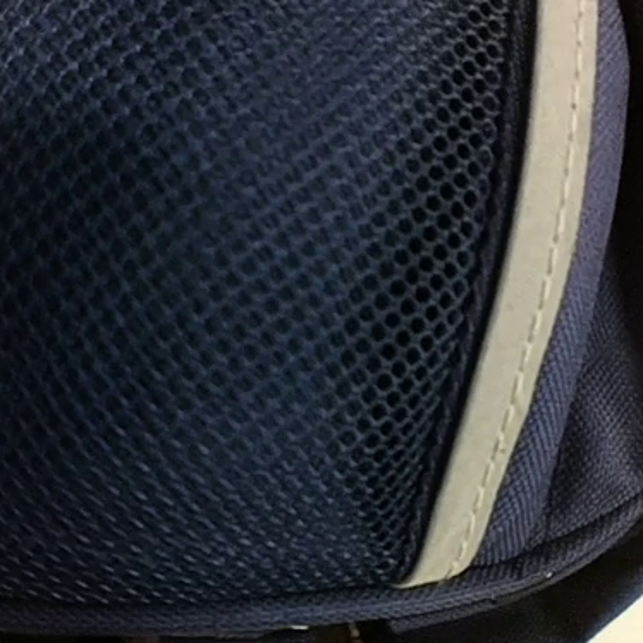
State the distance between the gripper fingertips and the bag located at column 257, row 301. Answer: 61 millimeters
